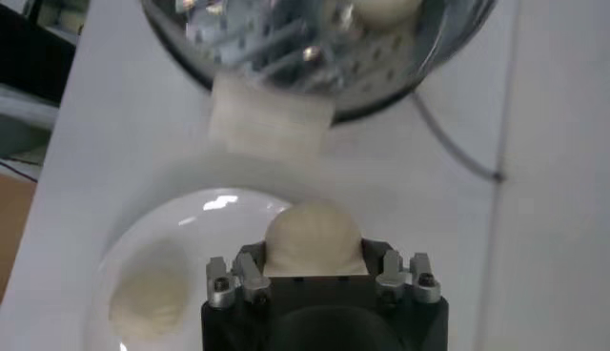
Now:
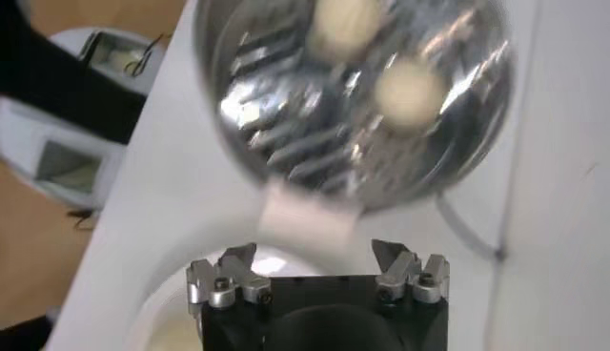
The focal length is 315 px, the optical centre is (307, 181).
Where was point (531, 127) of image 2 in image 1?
[526, 35]
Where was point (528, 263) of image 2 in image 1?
[528, 184]
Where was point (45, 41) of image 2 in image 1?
out of view
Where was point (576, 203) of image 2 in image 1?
[576, 116]
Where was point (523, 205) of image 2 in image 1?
[520, 122]
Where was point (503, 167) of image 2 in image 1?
[497, 82]
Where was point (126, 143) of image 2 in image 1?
hidden
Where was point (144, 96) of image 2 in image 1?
hidden
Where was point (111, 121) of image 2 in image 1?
hidden
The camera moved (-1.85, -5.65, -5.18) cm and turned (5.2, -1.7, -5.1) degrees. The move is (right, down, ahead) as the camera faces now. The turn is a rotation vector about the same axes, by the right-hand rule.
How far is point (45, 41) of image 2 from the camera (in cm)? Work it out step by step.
Match in image 1: out of view, so can't triangulate
Estimated depth: about 71.6 cm
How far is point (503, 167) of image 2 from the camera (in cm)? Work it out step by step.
Match in image 1: (497, 82)
Lens distortion: small
Without the rotation = (497, 82) rotated by (-5.2, 1.7, 5.1) degrees = (512, 128)
Parallax in y = 128 - 167 = -39 px
Pixels from centre = 128 - 181 = -53 px
Depth = (focal length * move down - pixels from centre * move ahead) / parallax = (315 * (-5.65) - (-53) * (-5.18)) / (-39) = (-1779.75 - 274.54) / (-39) = -2054.29 / (-39) = 52.7 cm
